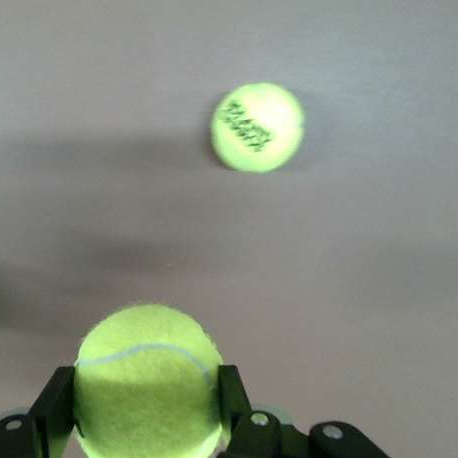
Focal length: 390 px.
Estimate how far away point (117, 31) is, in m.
0.327
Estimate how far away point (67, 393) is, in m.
0.143
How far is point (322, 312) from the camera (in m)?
0.375
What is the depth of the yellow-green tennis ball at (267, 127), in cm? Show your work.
Real size ≈ 6.9 cm
Edges: (211, 127), (303, 127)
Apparent size = 303 − 211 = 92 px
Distance = focal length × real size / apparent size = 390 × 6.9 / 92 = 29.2 cm
